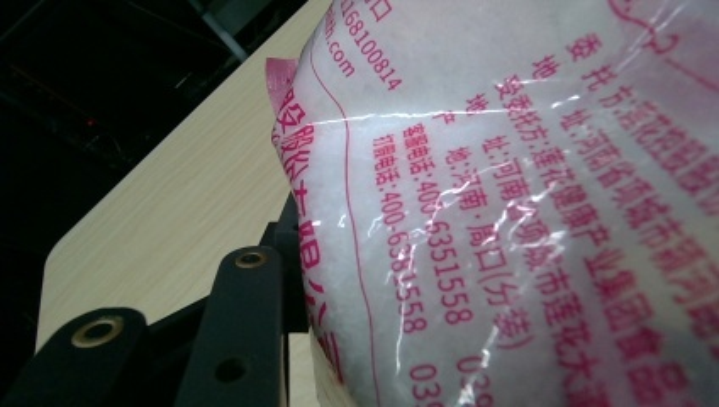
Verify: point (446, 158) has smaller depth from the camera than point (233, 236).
Yes
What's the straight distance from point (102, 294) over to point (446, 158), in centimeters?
~36.7 cm
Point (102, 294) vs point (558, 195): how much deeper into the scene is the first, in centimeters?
~26.4 cm
